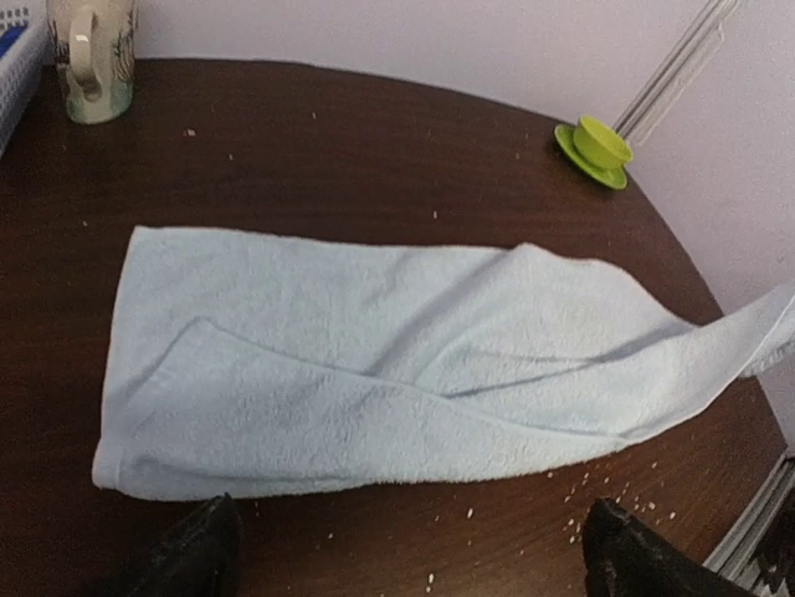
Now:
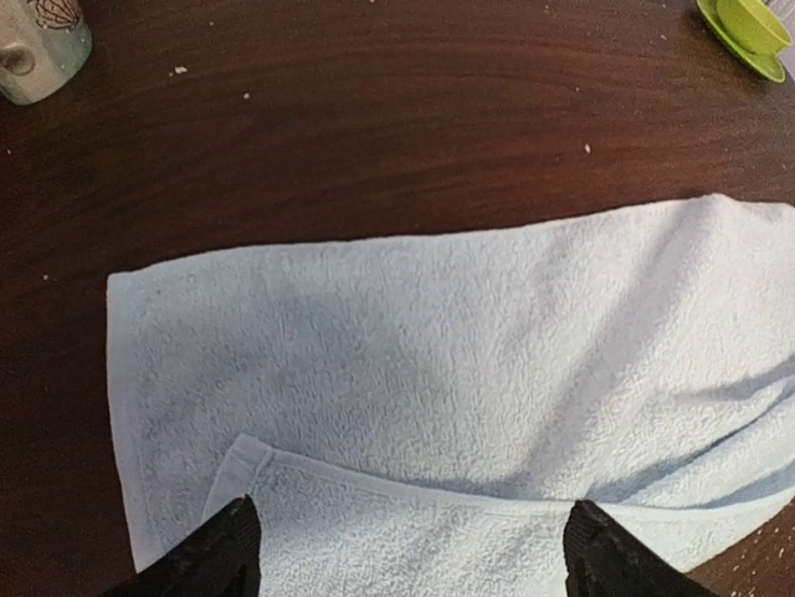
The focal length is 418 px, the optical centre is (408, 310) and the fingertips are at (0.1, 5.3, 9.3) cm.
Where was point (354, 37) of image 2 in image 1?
[303, 136]
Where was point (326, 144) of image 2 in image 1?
[275, 190]
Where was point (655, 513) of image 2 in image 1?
[467, 409]
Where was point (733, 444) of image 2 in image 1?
[534, 385]
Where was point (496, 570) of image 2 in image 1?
[347, 412]
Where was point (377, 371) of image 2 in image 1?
[286, 300]
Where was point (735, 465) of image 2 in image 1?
[536, 398]
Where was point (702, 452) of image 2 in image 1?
[507, 385]
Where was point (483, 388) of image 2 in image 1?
[347, 320]
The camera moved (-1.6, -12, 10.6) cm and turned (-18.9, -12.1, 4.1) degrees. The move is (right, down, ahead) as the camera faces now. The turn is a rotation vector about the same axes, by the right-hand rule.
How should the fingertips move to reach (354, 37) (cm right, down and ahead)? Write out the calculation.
Match in image 1: (303, 136)
Lens distortion: too large to triangulate
Estimated depth ≈ 22.2 cm
Right of the camera ≈ -3.3 cm
Down from the camera ≈ -17.0 cm
Offset = (right, down, depth) - fingertips = (-3.3, -17.0, 22.2) - (0.1, 5.3, 9.3) = (-3.4, -22.3, 12.9) cm
Between the fingers? no
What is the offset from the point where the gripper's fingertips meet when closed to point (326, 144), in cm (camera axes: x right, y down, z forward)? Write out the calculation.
Match in image 1: (275, 190)
Lens distortion: small
Corrected for the turn = (275, 190) rotated by (18.9, 12.1, -4.1) degrees = (340, 38)
Disparity in y = 38 - 144 = -106 px
Pixels from centre = 38 - 310 = -272 px
Depth = (focal length * move down - pixels from centre * move ahead) / disparity = (418 * (-12) - (-272) * 10.6) / (-106) = (-5016 - (-2883.2)) / (-106) = -2132.8 / (-106) = 20.1 cm
Right of the camera ≈ -4.2 cm
Down from the camera ≈ -8.6 cm
Offset = (right, down, depth) - fingertips = (-4.2, -8.6, 20.1) - (0.1, 5.3, 9.3) = (-4.3, -13.9, 10.8) cm
Between the fingers? no
